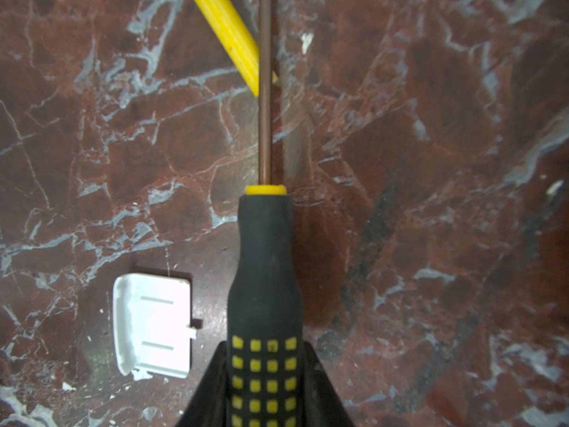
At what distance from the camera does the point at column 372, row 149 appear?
9.7 cm
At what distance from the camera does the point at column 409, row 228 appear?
10.1 cm
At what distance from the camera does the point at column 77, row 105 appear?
10.0 cm
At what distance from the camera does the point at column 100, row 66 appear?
9.7 cm
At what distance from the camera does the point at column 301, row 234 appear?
10.4 cm
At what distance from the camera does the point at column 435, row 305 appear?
10.6 cm
